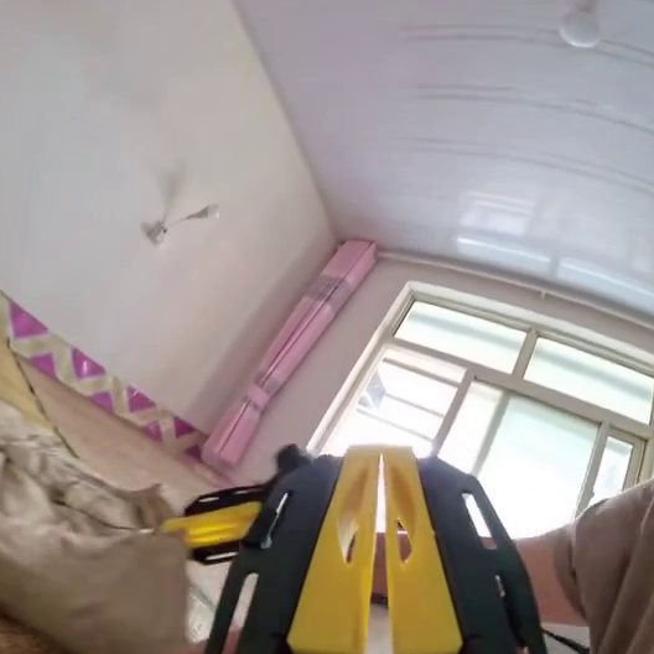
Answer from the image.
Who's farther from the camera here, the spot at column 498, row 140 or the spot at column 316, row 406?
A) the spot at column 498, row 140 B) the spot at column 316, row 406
B
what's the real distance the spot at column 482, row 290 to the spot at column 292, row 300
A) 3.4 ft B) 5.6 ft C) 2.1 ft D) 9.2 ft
B
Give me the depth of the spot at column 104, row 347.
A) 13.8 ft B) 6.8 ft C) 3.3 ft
B
